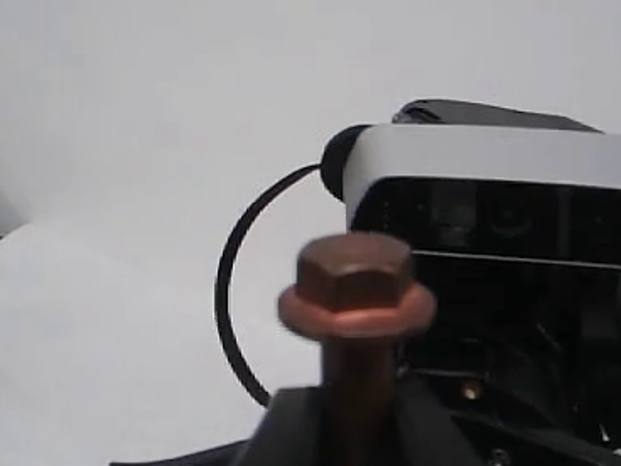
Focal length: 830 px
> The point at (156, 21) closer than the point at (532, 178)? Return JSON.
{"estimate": false}
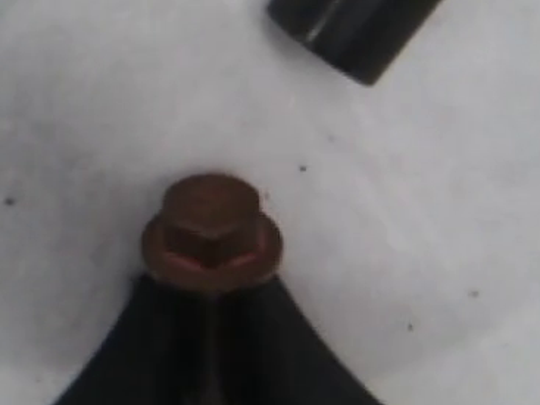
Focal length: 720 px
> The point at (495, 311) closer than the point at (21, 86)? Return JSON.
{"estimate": false}
